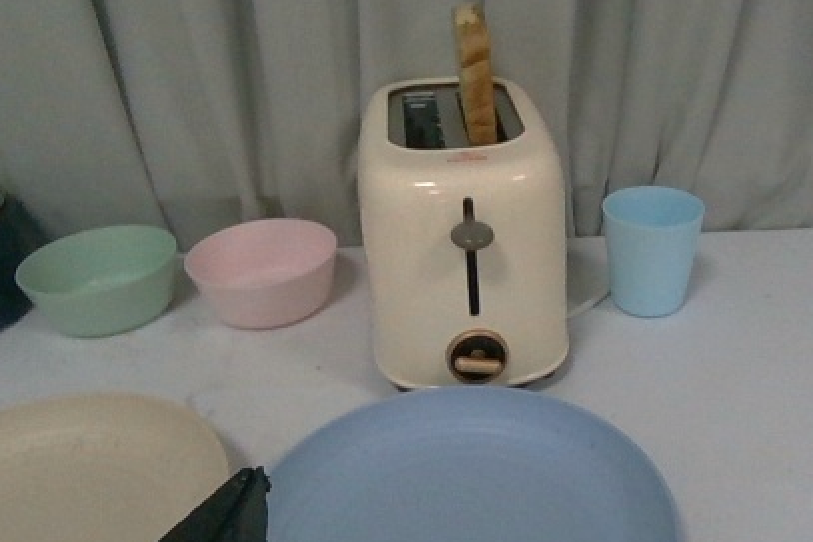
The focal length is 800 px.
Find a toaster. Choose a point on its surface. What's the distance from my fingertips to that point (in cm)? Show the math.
Where the fingertips would meet: pixel (558, 472), depth ≈ 10.0 cm
Toaster: pixel (462, 219), depth ≈ 45.6 cm
Ahead = object depth - fingertip depth = 45.6 - 10.0 = 35.6 cm
Right of the fingertips ≈ -2.7 cm
Down from the fingertips ≈ -6.5 cm
Total distance = √(ahead² + right² + down²) = √(35.6² + (-2.7)² + (-6.5)²) = 36.3 cm
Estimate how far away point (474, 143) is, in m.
0.51
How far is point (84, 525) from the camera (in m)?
0.44
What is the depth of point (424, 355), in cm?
50.3
